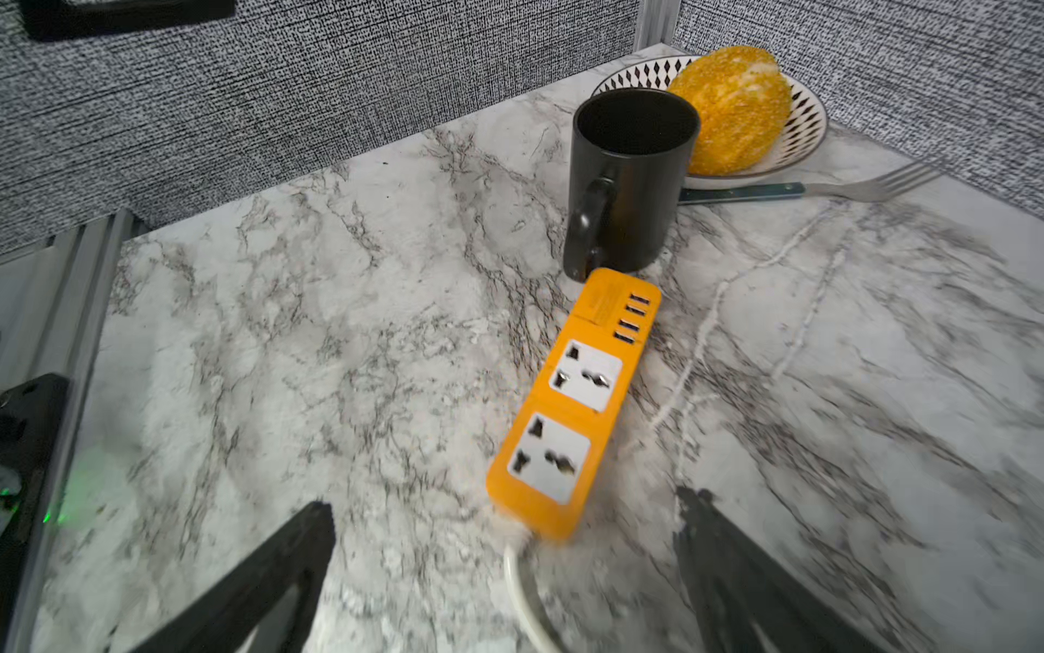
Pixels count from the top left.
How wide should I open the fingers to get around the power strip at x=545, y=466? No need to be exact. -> around 2 in
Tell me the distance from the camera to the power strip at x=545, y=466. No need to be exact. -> around 7 in
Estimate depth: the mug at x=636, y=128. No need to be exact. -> around 10 in
